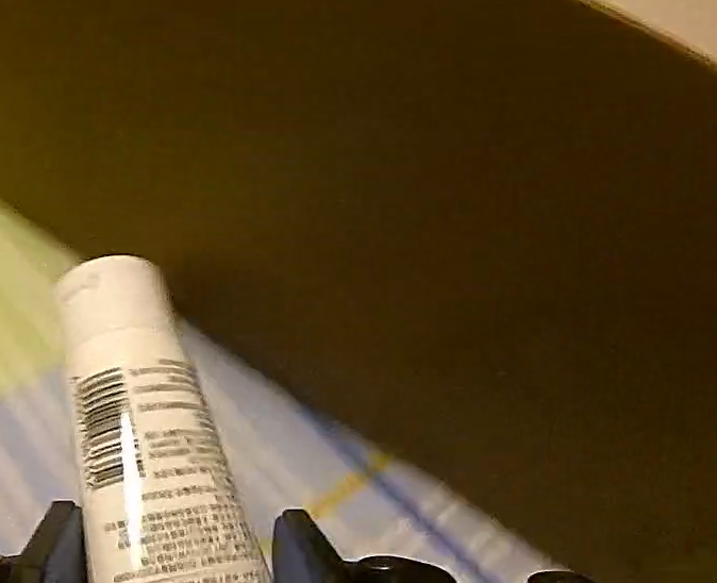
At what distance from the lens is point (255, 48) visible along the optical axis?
0.423 feet

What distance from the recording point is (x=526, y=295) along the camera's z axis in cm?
12.9

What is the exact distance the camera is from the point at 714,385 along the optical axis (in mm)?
117

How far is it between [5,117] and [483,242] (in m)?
0.123

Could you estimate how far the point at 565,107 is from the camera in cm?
10.7

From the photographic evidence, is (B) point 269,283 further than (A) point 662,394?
Yes

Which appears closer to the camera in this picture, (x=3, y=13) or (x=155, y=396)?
(x=155, y=396)

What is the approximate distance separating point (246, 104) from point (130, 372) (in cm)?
5.1

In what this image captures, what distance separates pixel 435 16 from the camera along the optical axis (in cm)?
10.9

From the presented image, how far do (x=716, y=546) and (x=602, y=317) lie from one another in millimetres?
53

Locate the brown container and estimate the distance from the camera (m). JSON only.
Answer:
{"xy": [450, 156], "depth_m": 0.122}

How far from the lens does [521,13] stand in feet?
0.335

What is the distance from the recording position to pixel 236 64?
0.133m

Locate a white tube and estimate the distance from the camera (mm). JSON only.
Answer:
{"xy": [171, 507], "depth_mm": 107}

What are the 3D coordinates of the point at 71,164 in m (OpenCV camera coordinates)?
(-0.066, -0.030, 0.176)

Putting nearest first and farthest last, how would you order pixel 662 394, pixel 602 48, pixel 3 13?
1. pixel 602 48
2. pixel 662 394
3. pixel 3 13

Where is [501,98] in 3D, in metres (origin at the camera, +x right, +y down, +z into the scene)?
(0.021, -0.027, 0.111)

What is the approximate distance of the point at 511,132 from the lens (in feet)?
0.374

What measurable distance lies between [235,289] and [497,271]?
0.206 ft
